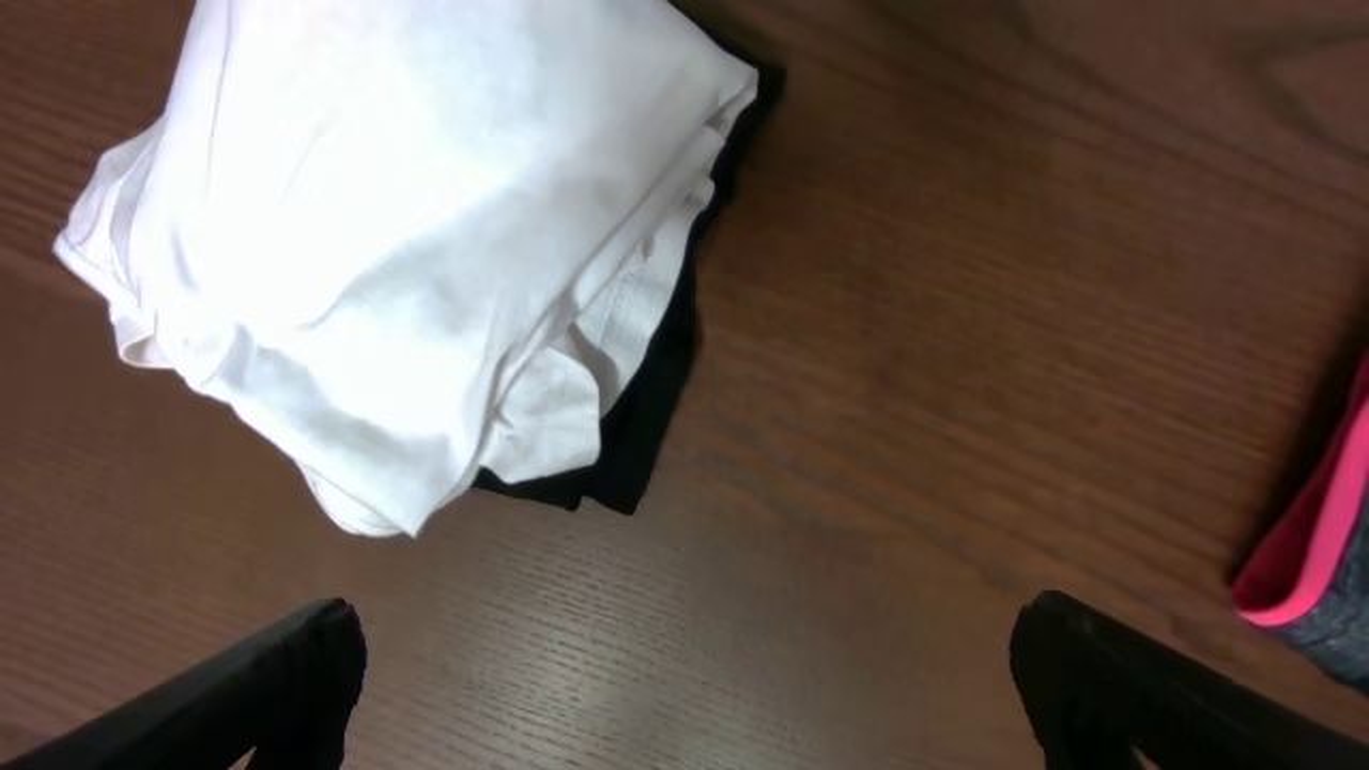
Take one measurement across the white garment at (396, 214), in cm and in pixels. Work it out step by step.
Actual span ≈ 17.6 cm
Edges: (167, 107), (649, 333)
Apparent span = √((649 − 167)² + (333 − 107)²) = 532 px
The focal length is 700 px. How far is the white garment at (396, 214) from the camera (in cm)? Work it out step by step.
Distance = focal length × actual span ÷ apparent span = 700 × 17.6 ÷ 532 = 23.2 cm
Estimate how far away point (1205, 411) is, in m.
0.291
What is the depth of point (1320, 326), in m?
0.290
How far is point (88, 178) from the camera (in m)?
0.309
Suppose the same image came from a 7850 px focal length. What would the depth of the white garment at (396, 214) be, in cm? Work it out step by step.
Distance = focal length × actual span ÷ apparent span = 7850 × 17.6 ÷ 532 = 259.7 cm
